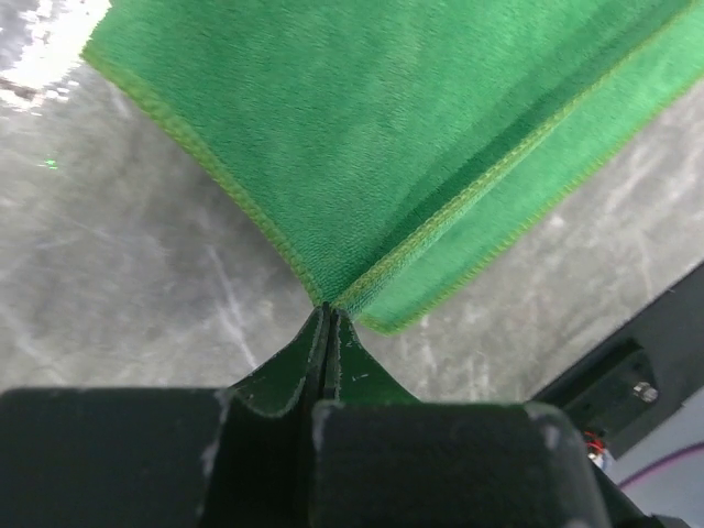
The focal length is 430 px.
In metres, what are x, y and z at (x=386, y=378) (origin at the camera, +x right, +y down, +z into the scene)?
(0.007, 0.023, 0.087)

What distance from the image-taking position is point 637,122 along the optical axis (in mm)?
189

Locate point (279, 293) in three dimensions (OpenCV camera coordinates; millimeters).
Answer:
(-28, 10, 171)

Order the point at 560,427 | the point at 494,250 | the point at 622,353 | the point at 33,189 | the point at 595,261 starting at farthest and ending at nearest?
the point at 622,353, the point at 595,261, the point at 494,250, the point at 33,189, the point at 560,427

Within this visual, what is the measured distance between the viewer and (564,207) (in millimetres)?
201

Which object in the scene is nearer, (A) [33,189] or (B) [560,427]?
(B) [560,427]

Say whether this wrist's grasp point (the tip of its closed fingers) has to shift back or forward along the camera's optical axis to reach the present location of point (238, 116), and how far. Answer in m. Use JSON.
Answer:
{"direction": "back", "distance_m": 0.018}

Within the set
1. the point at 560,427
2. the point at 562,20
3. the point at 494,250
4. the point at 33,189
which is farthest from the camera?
the point at 494,250

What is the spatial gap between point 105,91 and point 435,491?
0.450 feet

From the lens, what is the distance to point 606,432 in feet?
0.95

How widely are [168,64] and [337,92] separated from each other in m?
0.05

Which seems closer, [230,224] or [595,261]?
[230,224]

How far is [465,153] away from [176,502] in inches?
6.13

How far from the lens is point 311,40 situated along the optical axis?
0.13 meters

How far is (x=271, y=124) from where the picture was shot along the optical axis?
0.444 feet

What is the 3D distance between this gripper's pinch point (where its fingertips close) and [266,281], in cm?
3.4

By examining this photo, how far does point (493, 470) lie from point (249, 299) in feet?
0.48

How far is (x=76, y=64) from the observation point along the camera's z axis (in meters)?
0.12

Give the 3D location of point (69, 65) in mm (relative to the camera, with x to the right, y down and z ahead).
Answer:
(-77, -55, 117)

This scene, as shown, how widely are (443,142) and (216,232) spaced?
88 millimetres

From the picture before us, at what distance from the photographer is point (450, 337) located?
0.21 meters

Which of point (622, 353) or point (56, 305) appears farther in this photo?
point (622, 353)

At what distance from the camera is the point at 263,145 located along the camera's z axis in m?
0.14

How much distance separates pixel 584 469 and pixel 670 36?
211mm

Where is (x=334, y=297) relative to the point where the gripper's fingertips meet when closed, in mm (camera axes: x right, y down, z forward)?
(0, -6, 16)

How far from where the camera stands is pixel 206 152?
13.4 centimetres

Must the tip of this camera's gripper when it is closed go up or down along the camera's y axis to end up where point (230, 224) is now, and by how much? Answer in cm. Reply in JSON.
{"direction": "up", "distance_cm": 3.2}
